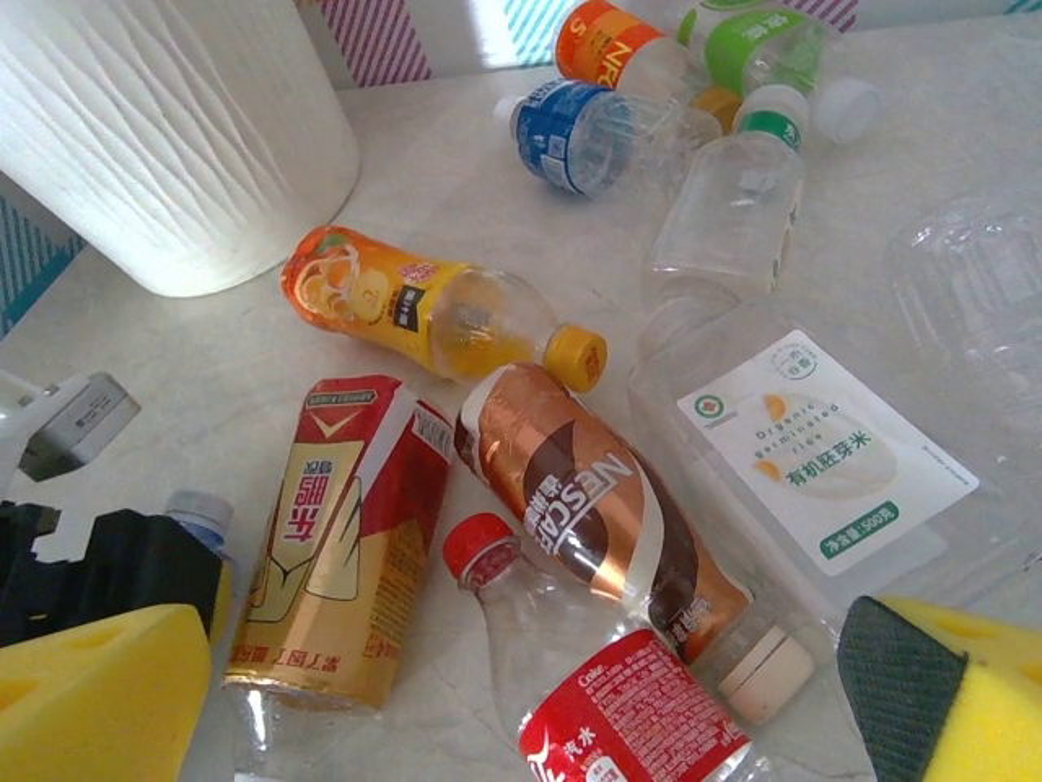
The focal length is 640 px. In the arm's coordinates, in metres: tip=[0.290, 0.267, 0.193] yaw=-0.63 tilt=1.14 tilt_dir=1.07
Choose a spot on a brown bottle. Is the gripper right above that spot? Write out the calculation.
Brown bottle: at (595, 505)
Going straight down, the gripper lands at: (636, 757)
Error right in the picture ≈ -0.007 m
Error up in the picture ≈ 0.084 m
Picture right, in the arm's axes = (cos(yaw), sin(yaw)) = (cos(-0.63), sin(-0.63)) = (0.808, -0.589)
Picture up, in the arm's axes = (-sin(yaw), cos(yaw)) = (0.589, 0.808)
Move = error right × picture right + error up × picture up = -0.007 × (0.808, -0.589) + 0.084 × (0.589, 0.808) = (0.044, 0.072) m
Goal = tip + move = (0.290, 0.267) + (0.044, 0.072) = (0.334, 0.339) m
Distance to move = √(0.044² + 0.072²) = 0.084 m
Lined up (within 0.02 m)? 0.084 ≥ 0.02, so no
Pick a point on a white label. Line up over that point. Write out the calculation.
White label: at (798, 440)
Going straight down, the gripper lands at: (636, 757)
Error right in the picture ≈ 0.070 m
Error up in the picture ≈ 0.101 m
Picture right, in the arm's axes = (cos(yaw), sin(yaw)) = (cos(-0.63), sin(-0.63)) = (0.808, -0.589)
Picture up, in the arm's axes = (-sin(yaw), cos(yaw)) = (0.589, 0.808)
Move = error right × picture right + error up × picture up = 0.070 × (0.808, -0.589) + 0.101 × (0.589, 0.808) = (0.116, 0.040) m
Goal = tip + move = (0.290, 0.267) + (0.116, 0.040) = (0.406, 0.307) m
Distance to move = √(0.116² + 0.040²) = 0.123 m
Lined up before moving (within 0.02 m)? 0.123 ≥ 0.02, so no
